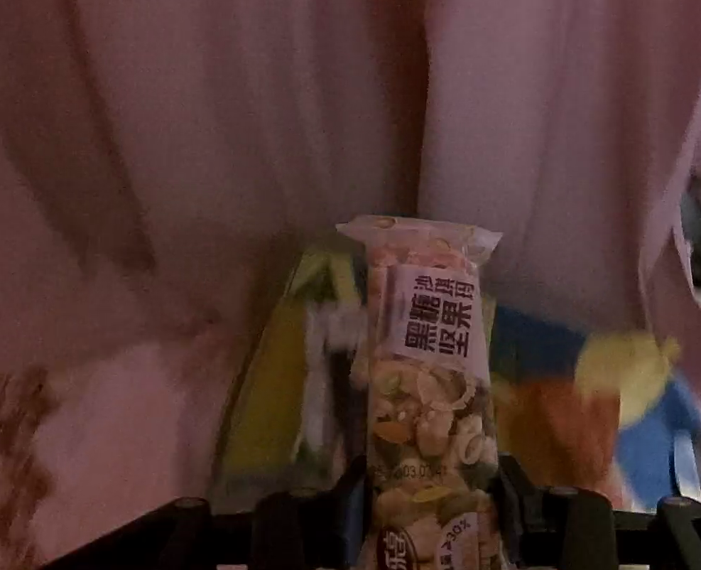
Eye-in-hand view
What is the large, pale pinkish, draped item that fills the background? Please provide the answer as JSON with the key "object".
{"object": "fabric"}
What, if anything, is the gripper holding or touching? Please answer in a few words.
A packaged nut snack bar.
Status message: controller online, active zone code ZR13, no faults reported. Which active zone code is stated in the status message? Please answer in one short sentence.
The active zone code is ZR13.
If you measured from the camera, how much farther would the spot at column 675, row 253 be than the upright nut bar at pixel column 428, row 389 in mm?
The spot at column 675, row 253 sits 299 mm further back.
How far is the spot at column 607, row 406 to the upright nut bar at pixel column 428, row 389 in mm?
207 mm or so.
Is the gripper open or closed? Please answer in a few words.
Closed around an object.
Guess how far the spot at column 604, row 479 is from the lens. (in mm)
It's 295 mm away.
